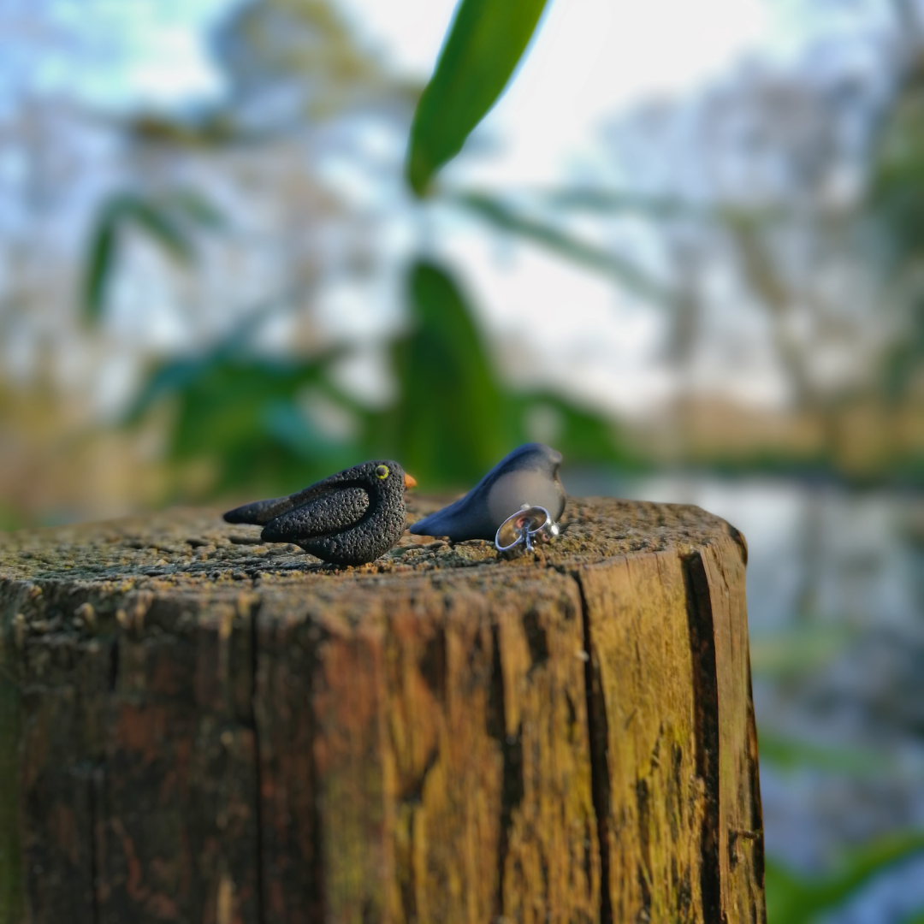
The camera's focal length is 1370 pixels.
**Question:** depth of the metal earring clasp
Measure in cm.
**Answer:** 12.2 centimeters.

